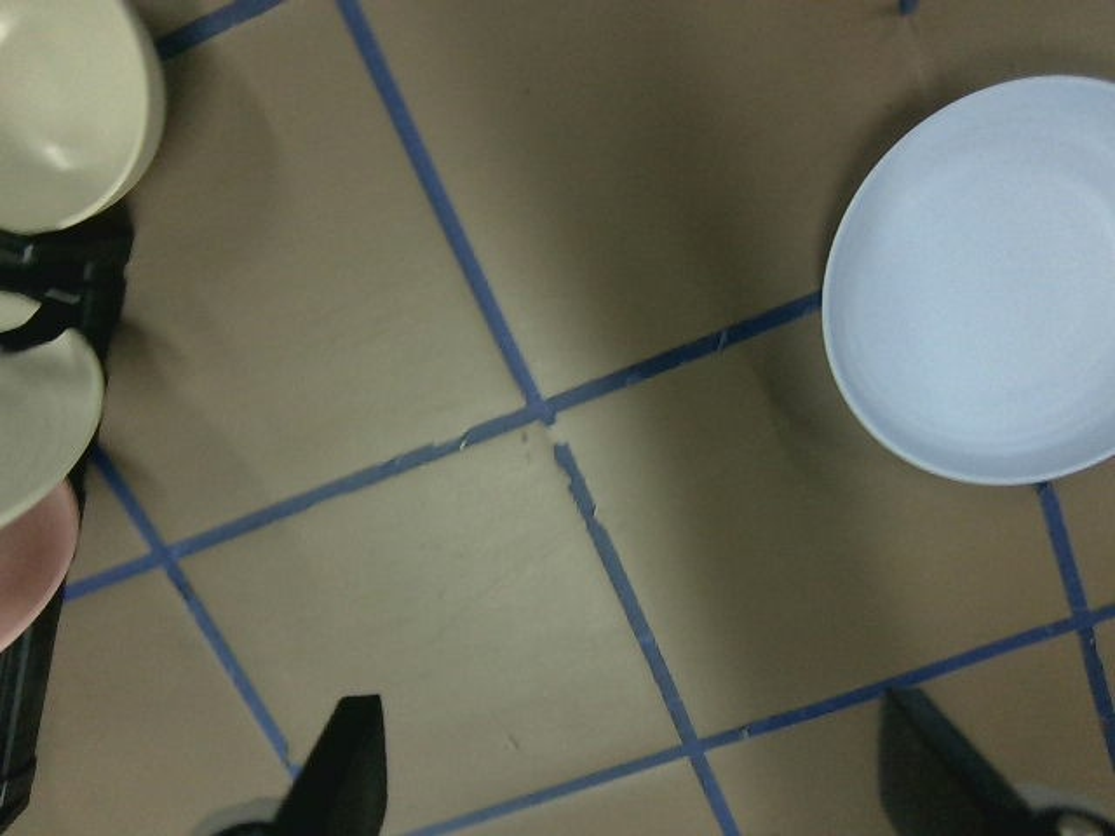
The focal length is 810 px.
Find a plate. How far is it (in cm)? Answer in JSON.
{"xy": [969, 303], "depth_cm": 45.0}
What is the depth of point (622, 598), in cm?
51.8
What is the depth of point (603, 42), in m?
0.42
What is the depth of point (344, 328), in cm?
47.6
